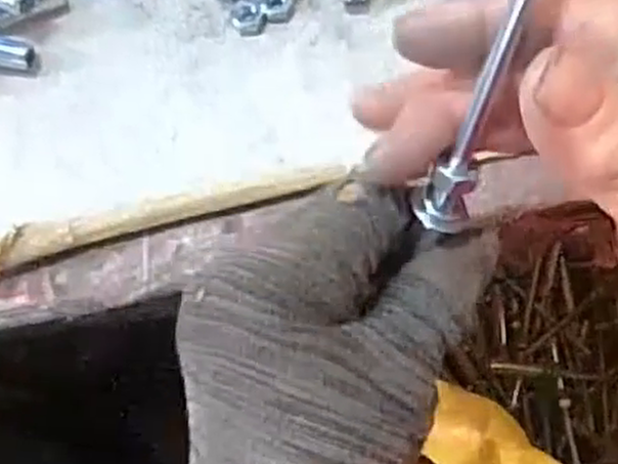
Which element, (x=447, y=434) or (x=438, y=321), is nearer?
(x=438, y=321)

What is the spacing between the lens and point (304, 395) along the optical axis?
21.2cm

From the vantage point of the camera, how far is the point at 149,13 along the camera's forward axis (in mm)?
356

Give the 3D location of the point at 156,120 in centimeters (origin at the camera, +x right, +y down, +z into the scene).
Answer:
(-6.4, -4.7, 34.2)

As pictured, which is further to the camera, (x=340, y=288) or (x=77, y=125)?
(x=77, y=125)

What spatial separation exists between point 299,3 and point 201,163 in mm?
83

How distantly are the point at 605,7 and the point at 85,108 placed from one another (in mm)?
228

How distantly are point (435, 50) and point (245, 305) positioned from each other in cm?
8.3

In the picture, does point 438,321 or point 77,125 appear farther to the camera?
point 77,125

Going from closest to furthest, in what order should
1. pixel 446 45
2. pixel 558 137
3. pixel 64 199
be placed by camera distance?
pixel 558 137 < pixel 446 45 < pixel 64 199

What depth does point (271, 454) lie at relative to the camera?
21.3cm

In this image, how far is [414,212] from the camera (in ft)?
0.763

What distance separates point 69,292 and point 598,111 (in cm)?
22.7

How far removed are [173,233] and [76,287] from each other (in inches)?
1.68

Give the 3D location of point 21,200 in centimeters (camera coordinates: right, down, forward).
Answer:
(-11.5, -1.3, 33.3)

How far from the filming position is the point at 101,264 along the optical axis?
32.6cm

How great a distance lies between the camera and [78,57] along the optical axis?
0.353 m

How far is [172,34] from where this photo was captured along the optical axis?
35.3 cm

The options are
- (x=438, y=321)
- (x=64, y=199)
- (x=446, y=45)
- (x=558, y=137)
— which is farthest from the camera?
(x=64, y=199)

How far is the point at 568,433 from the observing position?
1.901ft

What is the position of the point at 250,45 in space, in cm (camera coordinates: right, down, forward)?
(-2.5, -8.0, 34.6)

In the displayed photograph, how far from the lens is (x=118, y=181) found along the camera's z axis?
0.330 metres

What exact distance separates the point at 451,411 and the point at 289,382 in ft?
0.556
